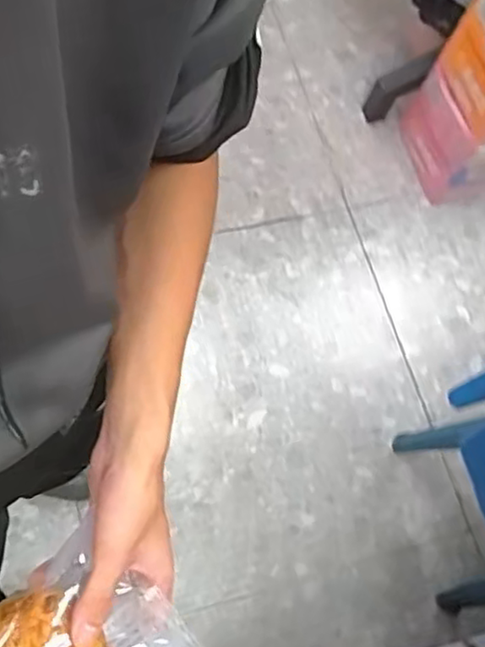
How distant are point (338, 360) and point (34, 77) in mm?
1385

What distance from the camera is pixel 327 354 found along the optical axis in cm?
156.4

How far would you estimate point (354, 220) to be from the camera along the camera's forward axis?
5.677ft

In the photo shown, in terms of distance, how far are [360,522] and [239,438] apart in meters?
0.310

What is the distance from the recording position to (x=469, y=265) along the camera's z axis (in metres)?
1.742

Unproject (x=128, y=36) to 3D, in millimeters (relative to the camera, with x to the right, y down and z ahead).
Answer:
(-48, -120, 278)

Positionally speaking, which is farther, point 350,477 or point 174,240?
point 350,477

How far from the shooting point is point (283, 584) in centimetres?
137.5

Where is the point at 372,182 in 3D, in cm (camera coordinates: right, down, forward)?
(32.2, -35.8, 175.3)

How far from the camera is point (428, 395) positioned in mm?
1597

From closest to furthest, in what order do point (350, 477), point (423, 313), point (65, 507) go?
point (65, 507) < point (350, 477) < point (423, 313)

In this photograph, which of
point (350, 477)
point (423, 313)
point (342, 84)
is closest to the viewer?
point (350, 477)

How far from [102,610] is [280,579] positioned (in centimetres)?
105.1

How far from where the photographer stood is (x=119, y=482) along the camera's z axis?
42.6cm

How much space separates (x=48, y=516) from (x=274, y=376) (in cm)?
57.4

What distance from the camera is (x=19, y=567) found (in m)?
1.254

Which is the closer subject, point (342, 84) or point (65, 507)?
point (65, 507)

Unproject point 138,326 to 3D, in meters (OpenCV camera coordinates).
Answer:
(-0.070, 0.002, 0.443)

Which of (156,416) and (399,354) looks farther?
(399,354)

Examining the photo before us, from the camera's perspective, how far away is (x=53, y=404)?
0.385m

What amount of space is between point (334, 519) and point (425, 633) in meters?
0.284

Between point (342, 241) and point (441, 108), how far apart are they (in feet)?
1.225

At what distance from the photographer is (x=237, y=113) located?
399mm
